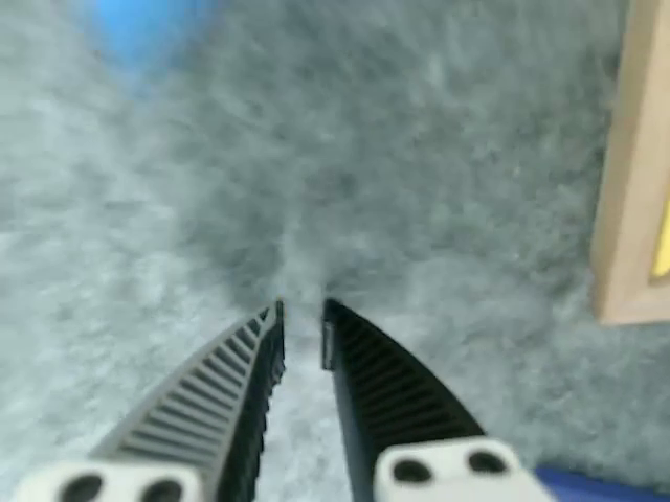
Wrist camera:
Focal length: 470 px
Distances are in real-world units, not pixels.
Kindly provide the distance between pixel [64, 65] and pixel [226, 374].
Approx. 6.9 cm

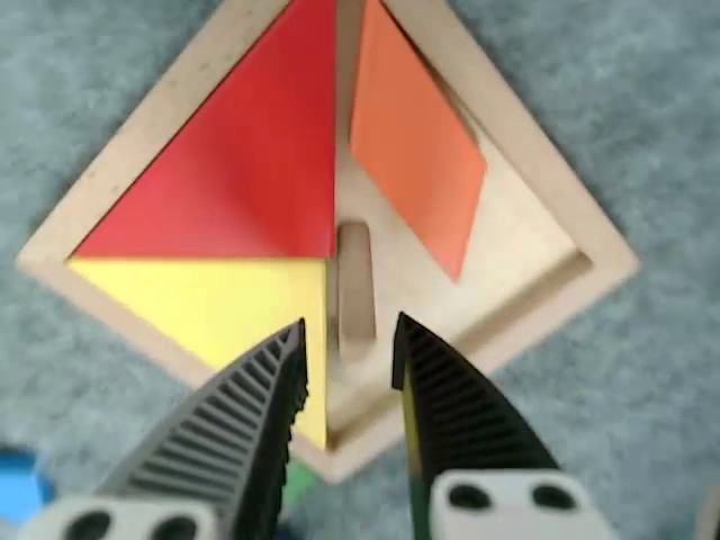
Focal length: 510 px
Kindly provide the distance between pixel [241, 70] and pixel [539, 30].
Approx. 5.9 cm

